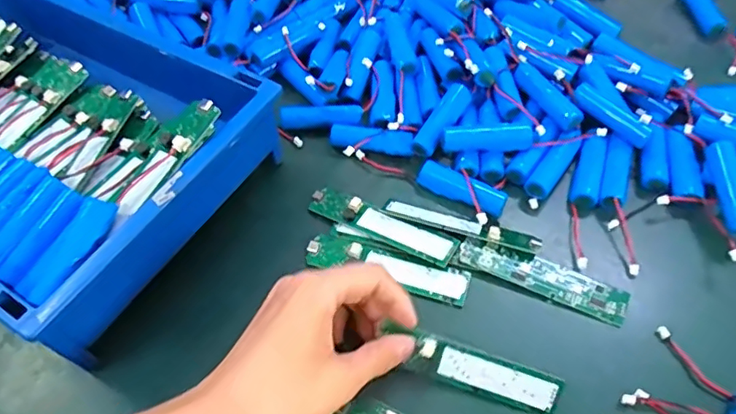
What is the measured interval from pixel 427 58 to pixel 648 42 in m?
0.21

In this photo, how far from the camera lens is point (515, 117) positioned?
1.454ft

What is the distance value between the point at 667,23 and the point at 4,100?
1.910 feet

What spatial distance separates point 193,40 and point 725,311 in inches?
19.54

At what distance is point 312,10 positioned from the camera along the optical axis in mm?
534

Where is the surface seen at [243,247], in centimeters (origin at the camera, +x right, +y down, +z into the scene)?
(-9.5, 3.1, 42.0)

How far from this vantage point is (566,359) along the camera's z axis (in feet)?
1.16

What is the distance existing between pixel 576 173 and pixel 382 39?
0.674ft

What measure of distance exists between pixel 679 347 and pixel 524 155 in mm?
167

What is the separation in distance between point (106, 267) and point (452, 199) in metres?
0.24

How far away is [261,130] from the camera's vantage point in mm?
388

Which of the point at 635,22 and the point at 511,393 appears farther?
the point at 635,22

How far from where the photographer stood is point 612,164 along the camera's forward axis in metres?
0.42

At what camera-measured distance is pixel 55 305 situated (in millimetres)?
297

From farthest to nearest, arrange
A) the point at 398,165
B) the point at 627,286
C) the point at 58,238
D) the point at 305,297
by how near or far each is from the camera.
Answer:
the point at 398,165, the point at 627,286, the point at 58,238, the point at 305,297

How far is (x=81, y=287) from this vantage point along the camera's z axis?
0.996ft

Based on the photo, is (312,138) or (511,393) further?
(312,138)

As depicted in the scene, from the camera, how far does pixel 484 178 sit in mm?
428

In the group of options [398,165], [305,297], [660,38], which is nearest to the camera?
[305,297]

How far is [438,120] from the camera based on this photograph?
43.6 cm

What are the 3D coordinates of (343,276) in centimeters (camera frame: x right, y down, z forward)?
(-1.4, 3.9, 31.1)

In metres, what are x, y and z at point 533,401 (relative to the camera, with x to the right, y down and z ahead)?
(0.100, 0.117, 0.335)

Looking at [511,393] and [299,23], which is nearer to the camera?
[511,393]
